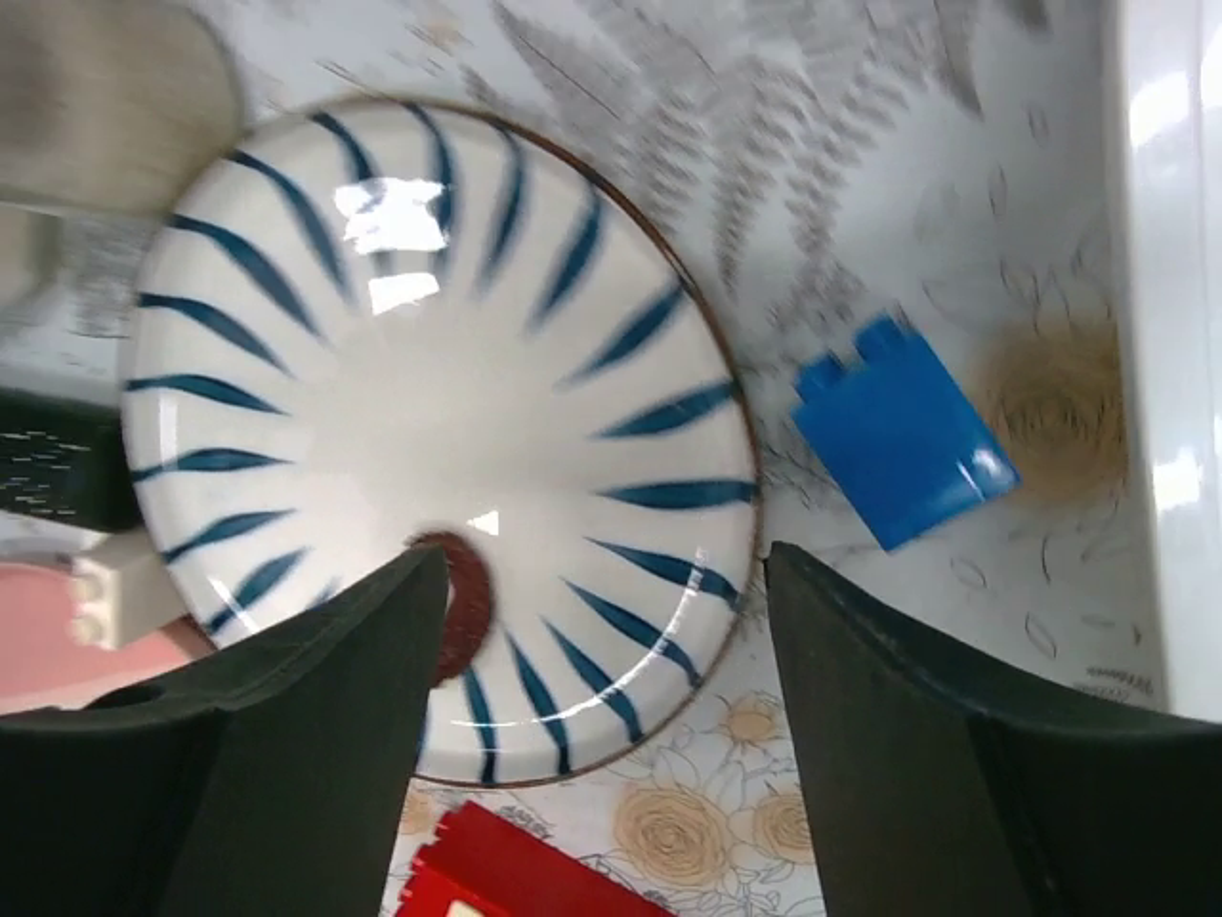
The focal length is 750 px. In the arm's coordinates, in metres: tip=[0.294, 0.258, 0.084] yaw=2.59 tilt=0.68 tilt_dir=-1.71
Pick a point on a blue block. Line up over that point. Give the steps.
Blue block: at (888, 425)
Where the gripper would land: (674, 486)
Offset right in the image ≈ 0.052 m
Offset up in the image ≈ 0.024 m
Image right, in the arm's axes = (cos(yaw), sin(yaw)) = (cos(2.59), sin(2.59)) = (-0.852, 0.524)
Image up, in the arm's axes = (-sin(yaw), cos(yaw)) = (-0.524, -0.852)
Move = offset right × image right + offset up × image up = 0.052 × (-0.852, 0.524) + 0.024 × (-0.524, -0.852) = (-0.057, 0.007) m
Target = tip + move = (0.294, 0.258) + (-0.057, 0.007) = (0.237, 0.265) m
Length of the move = √((-0.057)² + 0.007²) = 0.057 m
Lined up before moving (within 0.02 m)? 0.057 ≥ 0.02, so no
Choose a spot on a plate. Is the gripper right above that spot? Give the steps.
Plate: at (413, 333)
Where the gripper would land: (674, 486)
Offset right in the image ≈ -0.077 m
Offset up in the image ≈ 0.039 m
Image right, in the arm's axes = (cos(yaw), sin(yaw)) = (cos(2.59), sin(2.59)) = (-0.852, 0.524)
Image up, in the arm's axes = (-sin(yaw), cos(yaw)) = (-0.524, -0.852)
Move = offset right × image right + offset up × image up = -0.077 × (-0.852, 0.524) + 0.039 × (-0.524, -0.852) = (0.045, -0.074) m
Target = tip + move = (0.294, 0.258) + (0.045, -0.074) = (0.339, 0.184) m
Length of the move = √(0.045² + (-0.074)²) = 0.087 m
Lined up (within 0.02 m)? 0.087 ≥ 0.02, so no
